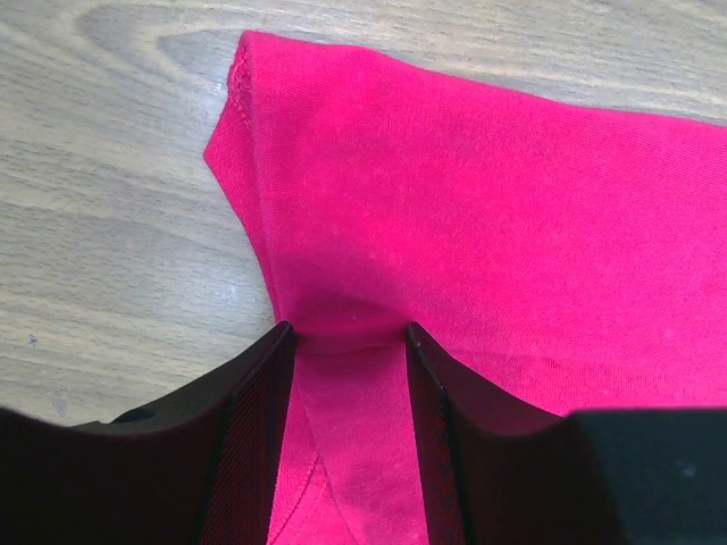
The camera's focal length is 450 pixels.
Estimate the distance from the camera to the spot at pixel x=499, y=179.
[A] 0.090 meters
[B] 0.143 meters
B
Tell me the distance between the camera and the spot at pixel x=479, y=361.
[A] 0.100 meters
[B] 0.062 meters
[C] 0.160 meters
C
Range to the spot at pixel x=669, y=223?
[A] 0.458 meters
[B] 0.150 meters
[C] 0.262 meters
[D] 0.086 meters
B
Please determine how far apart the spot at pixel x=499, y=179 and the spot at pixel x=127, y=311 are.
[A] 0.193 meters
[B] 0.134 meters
B
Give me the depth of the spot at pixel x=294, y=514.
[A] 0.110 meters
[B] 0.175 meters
B
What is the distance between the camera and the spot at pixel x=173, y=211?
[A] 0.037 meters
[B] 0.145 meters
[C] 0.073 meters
B
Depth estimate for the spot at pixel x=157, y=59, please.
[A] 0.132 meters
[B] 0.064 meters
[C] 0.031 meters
A
